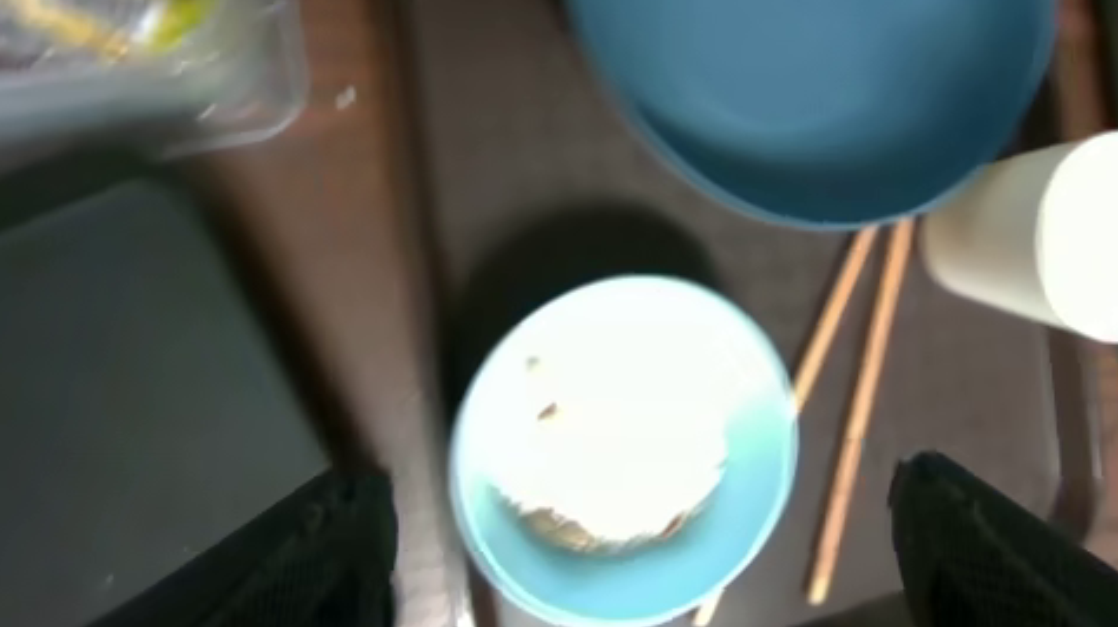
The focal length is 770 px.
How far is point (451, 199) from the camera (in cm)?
28.7
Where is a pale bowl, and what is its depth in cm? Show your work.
Location: (682, 328)
Endpoints: (457, 525), (789, 383)
Apparent size = √((789 − 457)² + (525 − 383)²) = 361 px
Real size ≈ 12.2 cm
Depth = focal length × real size ÷ apparent size = 770 × 12.2 ÷ 361 = 26.0 cm
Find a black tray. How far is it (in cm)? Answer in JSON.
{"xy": [71, 413], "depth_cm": 25.2}
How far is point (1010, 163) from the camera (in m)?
0.299
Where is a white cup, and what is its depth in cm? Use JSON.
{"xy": [1072, 234], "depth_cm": 26.7}
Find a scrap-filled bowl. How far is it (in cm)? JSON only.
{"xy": [616, 446], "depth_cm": 29.2}
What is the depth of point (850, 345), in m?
0.336
